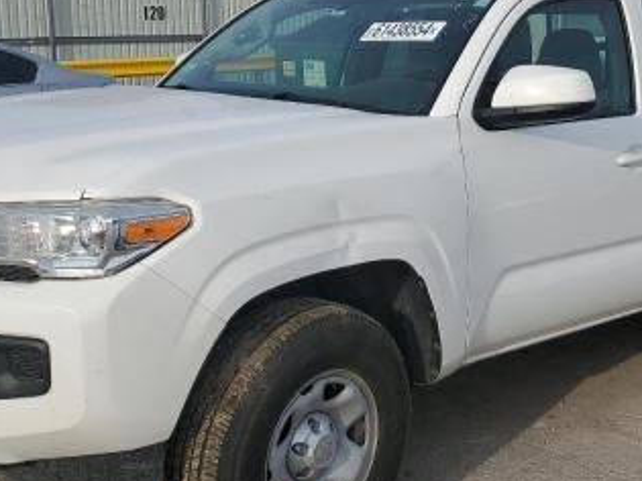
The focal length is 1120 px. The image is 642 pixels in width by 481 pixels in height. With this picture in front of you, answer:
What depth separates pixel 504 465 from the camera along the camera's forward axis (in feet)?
14.0

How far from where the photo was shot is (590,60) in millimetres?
4395

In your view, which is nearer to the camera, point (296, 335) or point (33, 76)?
point (296, 335)

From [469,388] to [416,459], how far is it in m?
0.89

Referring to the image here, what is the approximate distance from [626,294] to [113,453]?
237 centimetres

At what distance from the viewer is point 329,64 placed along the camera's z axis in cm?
421

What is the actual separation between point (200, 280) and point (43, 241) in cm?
41

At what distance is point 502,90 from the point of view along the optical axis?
12.2 ft

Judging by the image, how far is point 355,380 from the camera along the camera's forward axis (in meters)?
3.37

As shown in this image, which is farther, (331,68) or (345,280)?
(331,68)

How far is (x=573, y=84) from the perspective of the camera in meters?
3.62

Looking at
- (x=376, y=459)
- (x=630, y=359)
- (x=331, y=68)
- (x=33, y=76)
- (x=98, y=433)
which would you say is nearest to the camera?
(x=98, y=433)

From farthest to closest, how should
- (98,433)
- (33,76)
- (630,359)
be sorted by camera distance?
(33,76), (630,359), (98,433)

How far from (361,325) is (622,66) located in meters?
1.89

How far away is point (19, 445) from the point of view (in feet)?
9.55

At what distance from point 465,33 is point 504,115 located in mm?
351

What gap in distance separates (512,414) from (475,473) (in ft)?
2.22

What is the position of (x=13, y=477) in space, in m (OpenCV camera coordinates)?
(-0.84, 0.65, 3.11)

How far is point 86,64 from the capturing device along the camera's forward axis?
1517 centimetres

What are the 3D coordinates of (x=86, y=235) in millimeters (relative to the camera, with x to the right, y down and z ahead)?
(-591, -13, 2859)

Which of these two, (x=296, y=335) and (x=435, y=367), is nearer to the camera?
(x=296, y=335)

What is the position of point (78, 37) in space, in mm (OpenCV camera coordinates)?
(-4479, -3756, 20973)

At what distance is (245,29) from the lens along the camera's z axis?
16.1 ft
